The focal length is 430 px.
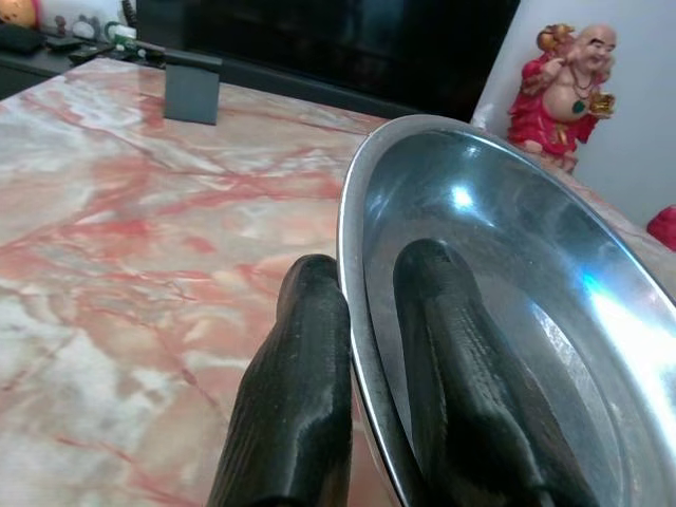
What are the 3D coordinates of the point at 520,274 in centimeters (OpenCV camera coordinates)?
(8.1, 1.0, 19.3)

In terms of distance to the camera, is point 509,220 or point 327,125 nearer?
point 509,220

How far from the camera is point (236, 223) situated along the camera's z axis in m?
0.378

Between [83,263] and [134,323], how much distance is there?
69 mm

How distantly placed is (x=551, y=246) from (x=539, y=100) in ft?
4.466

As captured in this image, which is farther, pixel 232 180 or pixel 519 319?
pixel 232 180

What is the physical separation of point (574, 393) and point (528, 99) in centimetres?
140.7

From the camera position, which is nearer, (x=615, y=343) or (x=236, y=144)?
(x=615, y=343)

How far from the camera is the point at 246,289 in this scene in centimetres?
30.7

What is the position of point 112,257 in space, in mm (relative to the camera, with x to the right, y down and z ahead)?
(-162, 3, 302)

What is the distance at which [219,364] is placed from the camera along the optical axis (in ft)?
0.809

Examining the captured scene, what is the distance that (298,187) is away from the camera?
1.551 feet

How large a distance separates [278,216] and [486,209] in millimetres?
248

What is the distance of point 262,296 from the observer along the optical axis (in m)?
0.306

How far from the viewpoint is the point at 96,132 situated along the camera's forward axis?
1.539 feet

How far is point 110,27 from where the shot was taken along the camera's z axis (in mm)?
1331

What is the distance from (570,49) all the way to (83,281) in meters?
1.487

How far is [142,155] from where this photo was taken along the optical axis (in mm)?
447

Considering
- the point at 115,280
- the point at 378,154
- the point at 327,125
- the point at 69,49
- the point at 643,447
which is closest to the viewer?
the point at 378,154

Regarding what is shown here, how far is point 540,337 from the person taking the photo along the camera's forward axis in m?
0.181

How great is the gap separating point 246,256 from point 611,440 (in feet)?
0.856

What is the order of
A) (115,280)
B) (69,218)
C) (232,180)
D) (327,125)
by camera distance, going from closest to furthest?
1. (115,280)
2. (69,218)
3. (232,180)
4. (327,125)

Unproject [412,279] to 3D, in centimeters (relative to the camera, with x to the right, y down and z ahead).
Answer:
(1.5, 0.6, 8.9)
